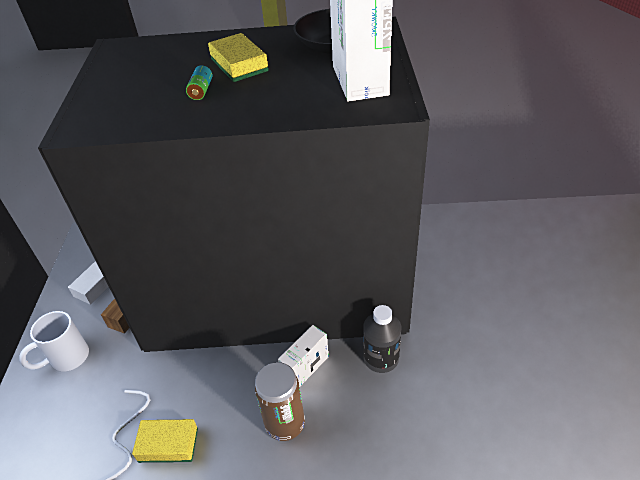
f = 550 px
How far into the scene is the sponge @ (238, 57), counting from the camera, in centimeters? Format: JSON Answer: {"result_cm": 79.0}
Is point (40, 218) at a shallower depth than the cube @ (115, 318)? Format: JSON Answer: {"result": false}
depth from camera for point (423, 312)
Measure in centimeters. Format: JSON Answer: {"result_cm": 105.3}
What is the distance between the camera and the bottle @ (381, 340), in centimeters? Format: JSON Answer: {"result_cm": 90.1}
The mug @ (59, 349) — depth, in centimeters? Format: JSON Answer: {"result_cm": 96.4}
What distance is point (247, 412) from the camera at, in centimeters? Format: JSON Answer: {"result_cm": 92.9}
How far does point (248, 355) lie from the point of view of this shot, in centimeters? Format: JSON Answer: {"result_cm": 100.8}
Please tell me the depth of point (235, 141) as seen from the camera. Measure in centimeters. Format: JSON Answer: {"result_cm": 70.5}
